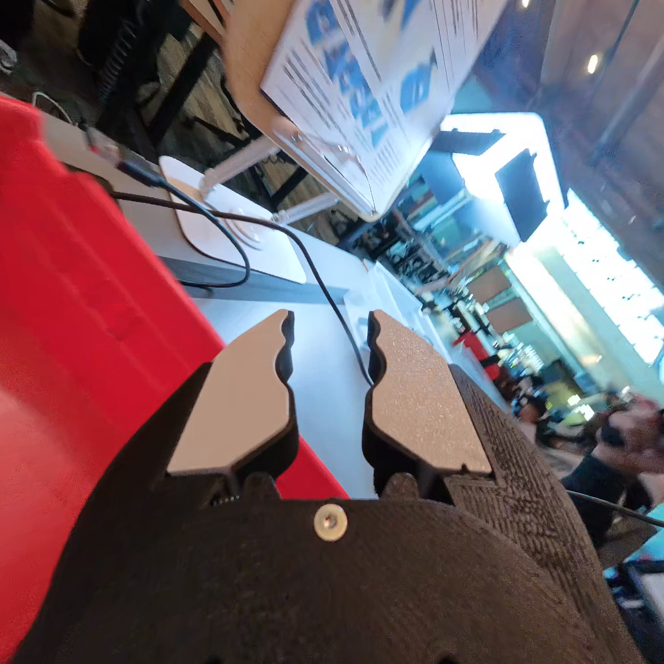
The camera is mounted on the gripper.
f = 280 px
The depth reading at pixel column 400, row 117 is 37.0 cm.
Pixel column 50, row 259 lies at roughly 14.7 cm from the camera.
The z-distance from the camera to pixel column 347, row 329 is 51.1 cm.
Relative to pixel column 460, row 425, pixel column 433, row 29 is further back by 24.5 cm.
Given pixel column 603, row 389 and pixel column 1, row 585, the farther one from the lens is pixel column 603, row 389.
